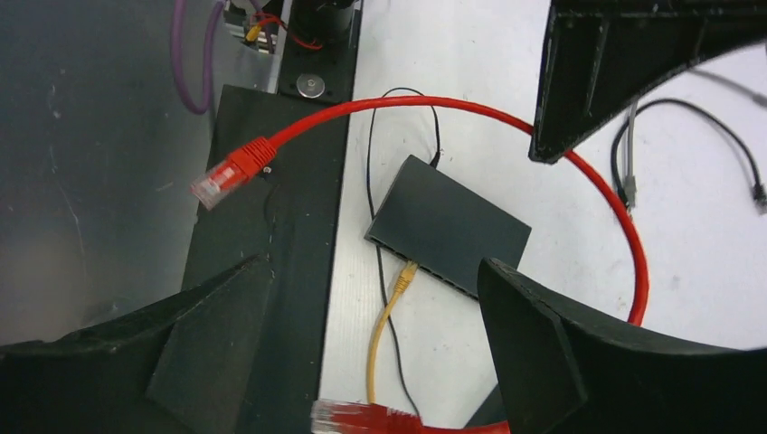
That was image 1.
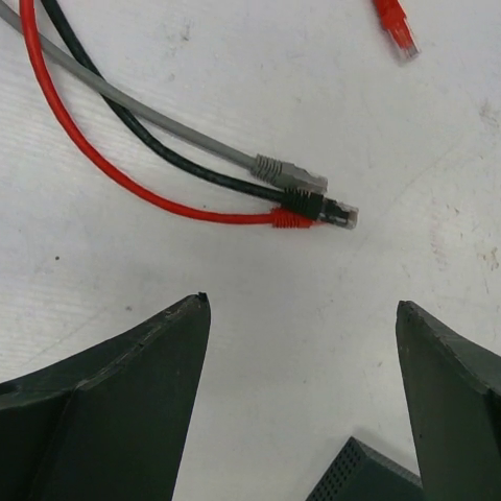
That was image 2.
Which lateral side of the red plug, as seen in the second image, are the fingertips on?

Left.

